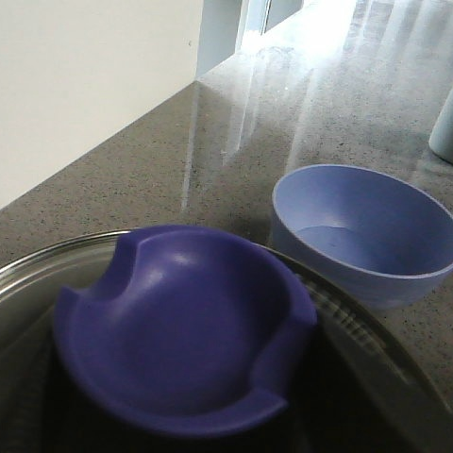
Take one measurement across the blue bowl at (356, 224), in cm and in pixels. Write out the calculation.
Actual size ≈ 14.4 cm
Opposite edges: (282, 178), (443, 278)
Size in the image = √((443 - 282)² + (278 - 178)²) = 190 px
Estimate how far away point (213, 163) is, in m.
0.54
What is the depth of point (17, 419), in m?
0.07
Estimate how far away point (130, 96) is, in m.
0.58
